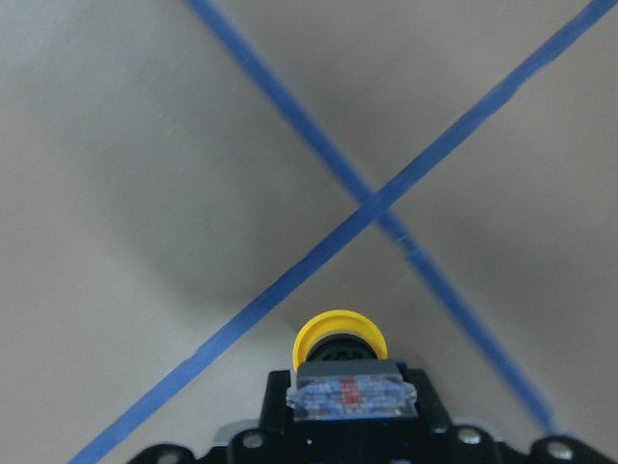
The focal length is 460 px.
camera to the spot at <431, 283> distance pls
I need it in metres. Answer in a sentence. The distance from the camera to the spot at <431, 283> is 0.251 meters.
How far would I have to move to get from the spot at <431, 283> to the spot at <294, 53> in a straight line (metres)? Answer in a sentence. The spot at <431, 283> and the spot at <294, 53> are 0.147 meters apart.
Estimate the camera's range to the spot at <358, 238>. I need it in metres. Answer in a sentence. The camera's distance to the spot at <358, 238> comes out to 0.248 meters.
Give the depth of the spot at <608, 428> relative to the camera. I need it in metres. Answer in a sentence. Along the camera's viewing axis, the spot at <608, 428> is 0.259 meters out.
